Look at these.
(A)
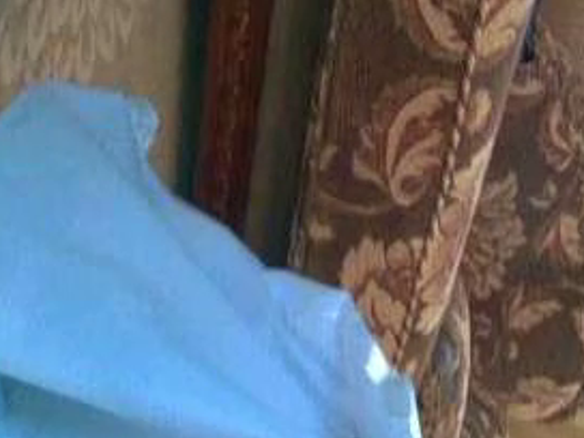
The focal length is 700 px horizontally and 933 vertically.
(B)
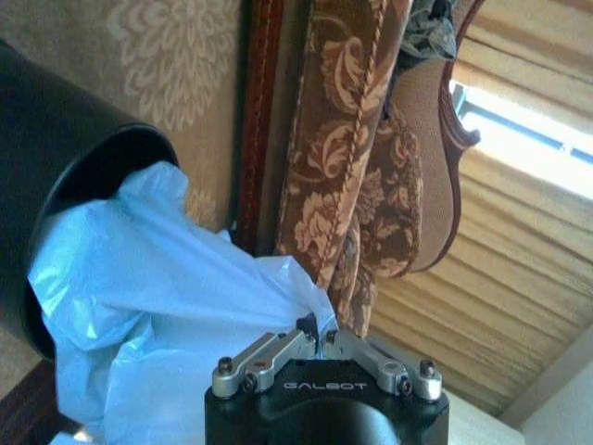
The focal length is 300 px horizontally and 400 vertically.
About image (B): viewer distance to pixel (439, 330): 121 inches
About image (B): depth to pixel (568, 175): 82 inches
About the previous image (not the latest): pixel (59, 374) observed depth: 9 inches
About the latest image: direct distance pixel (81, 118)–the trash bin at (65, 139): 1 inch
